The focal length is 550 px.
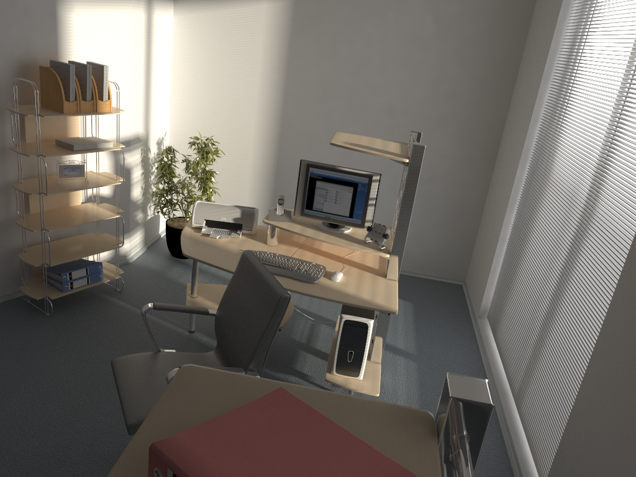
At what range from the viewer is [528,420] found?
313 cm

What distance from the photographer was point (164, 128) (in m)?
5.05

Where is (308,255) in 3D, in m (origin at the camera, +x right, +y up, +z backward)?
(-0.06, -0.11, -3.53)

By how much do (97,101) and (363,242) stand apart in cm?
199

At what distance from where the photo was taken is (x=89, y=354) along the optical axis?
3.46m

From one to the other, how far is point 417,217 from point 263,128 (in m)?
1.65

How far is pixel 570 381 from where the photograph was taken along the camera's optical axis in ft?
8.75

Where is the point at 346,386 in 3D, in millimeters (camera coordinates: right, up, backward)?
(168, -881, -3277)

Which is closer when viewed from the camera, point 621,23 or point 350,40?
point 621,23

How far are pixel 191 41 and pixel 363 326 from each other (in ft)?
10.2

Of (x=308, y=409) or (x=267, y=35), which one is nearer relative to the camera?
(x=308, y=409)

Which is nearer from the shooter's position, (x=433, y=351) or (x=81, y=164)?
(x=81, y=164)

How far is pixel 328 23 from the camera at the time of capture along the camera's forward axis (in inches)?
184

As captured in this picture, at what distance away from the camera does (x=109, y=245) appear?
4.11 m

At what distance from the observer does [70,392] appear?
10.2 feet

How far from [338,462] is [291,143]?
14.6 ft

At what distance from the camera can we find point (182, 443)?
75 cm

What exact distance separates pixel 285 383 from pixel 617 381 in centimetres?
163

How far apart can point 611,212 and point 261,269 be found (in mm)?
1629

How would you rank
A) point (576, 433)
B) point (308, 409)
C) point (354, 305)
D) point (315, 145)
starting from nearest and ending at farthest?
point (308, 409) → point (576, 433) → point (354, 305) → point (315, 145)

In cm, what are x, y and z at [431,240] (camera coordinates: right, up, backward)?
(107, -2, -519)

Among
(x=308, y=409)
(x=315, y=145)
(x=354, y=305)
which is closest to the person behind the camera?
(x=308, y=409)

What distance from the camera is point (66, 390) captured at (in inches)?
123
